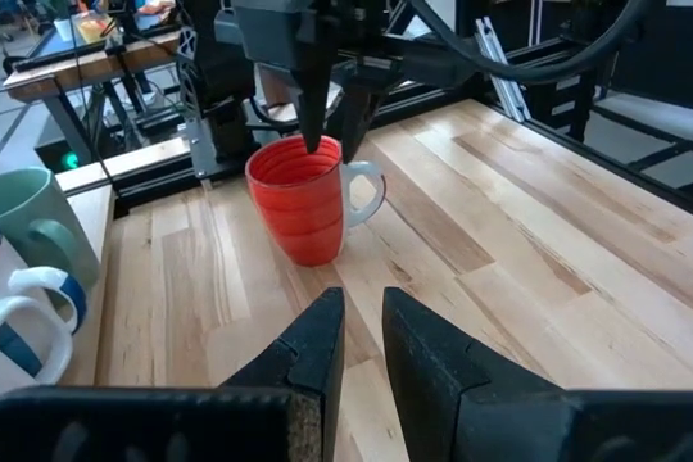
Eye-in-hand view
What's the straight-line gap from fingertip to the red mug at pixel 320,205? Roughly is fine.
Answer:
My estimate: 25 cm.
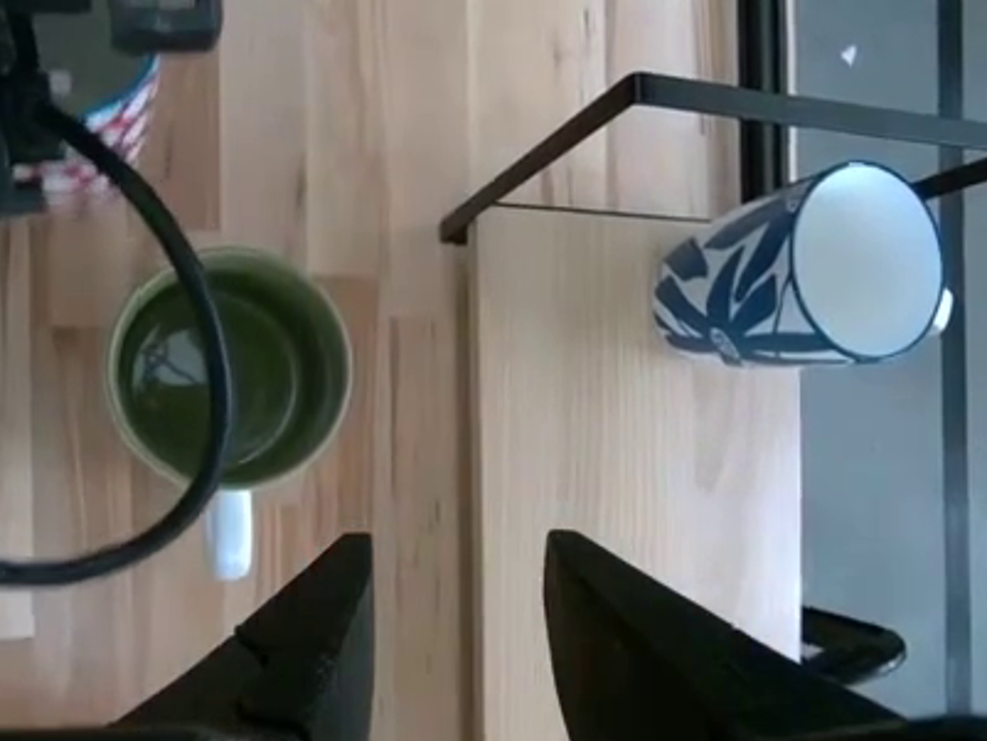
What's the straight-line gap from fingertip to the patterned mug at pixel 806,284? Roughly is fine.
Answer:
My estimate: 27 cm.
